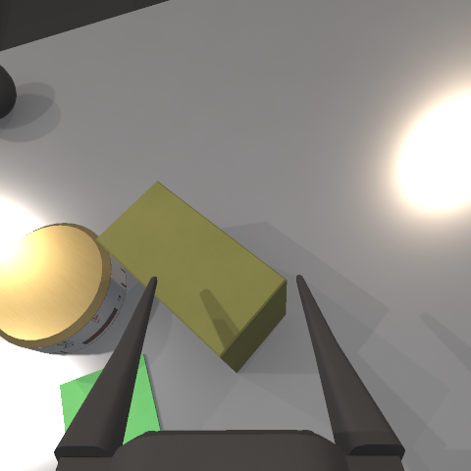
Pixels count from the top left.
fingertips—the block at (199, 274) distance? (in millimetres)
Answer: 24mm
Along the approach axis only, how far from the fingertips to the spot at pixel (140, 246)? (in millimetres)
Answer: 34mm
In this picture, the can at (56, 290) is left of the gripper or right?
Answer: left
Check: the spot at pixel (140, 246) lies to the left of the end effector? (yes/no)
Answer: yes
How far in the gripper's pointing direction does the can at (56, 290) lie beyond the fingertips? (in millimetres)
Answer: 50mm
